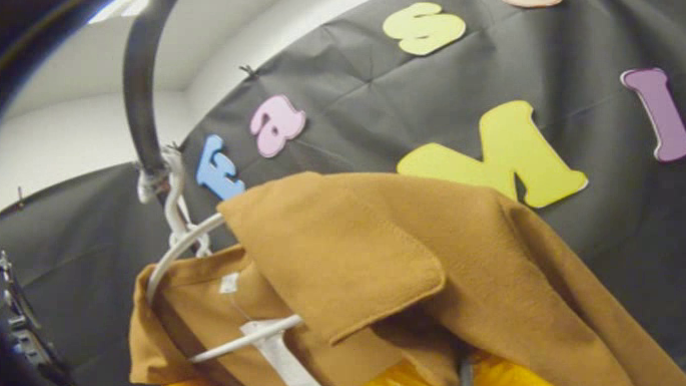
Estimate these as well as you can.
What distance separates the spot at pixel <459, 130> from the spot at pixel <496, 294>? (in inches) 21.7 in
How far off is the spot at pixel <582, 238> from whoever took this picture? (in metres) 0.505 m
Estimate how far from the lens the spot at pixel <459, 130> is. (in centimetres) 59.4 cm
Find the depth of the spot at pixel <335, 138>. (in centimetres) 74.5 cm
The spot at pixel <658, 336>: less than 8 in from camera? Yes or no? No
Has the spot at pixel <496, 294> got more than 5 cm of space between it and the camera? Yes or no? Yes
